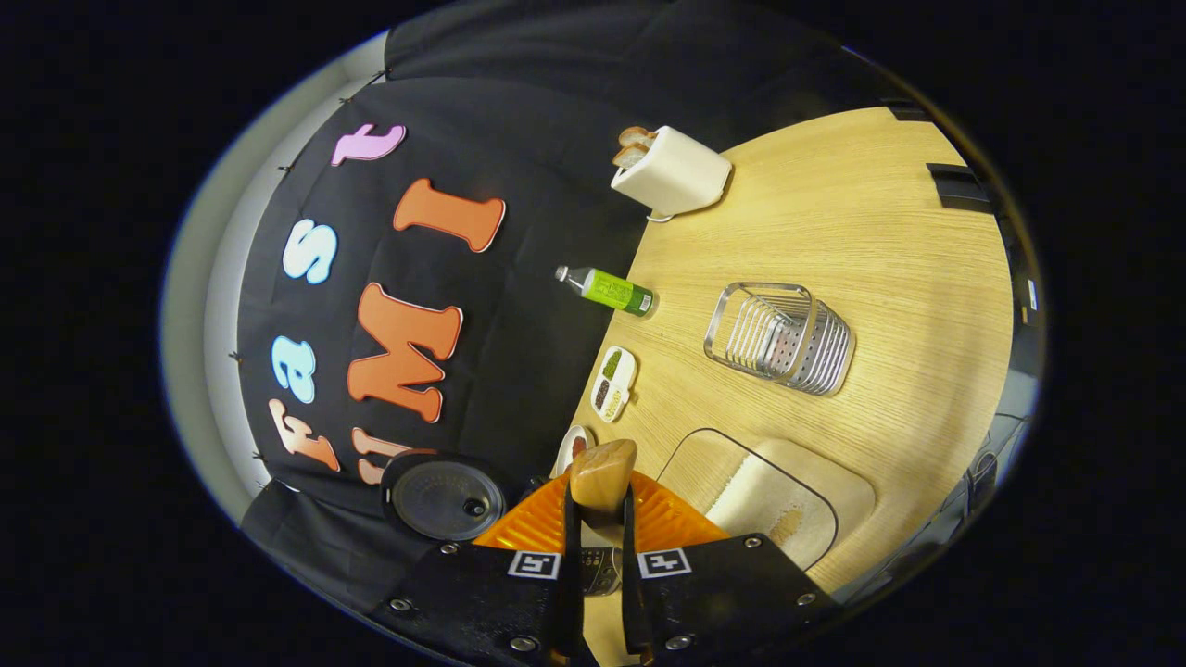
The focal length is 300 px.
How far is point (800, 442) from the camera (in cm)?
21.8
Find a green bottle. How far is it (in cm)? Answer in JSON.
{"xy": [599, 285], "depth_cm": 54.3}
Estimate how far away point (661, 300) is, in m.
0.58
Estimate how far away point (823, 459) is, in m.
0.18
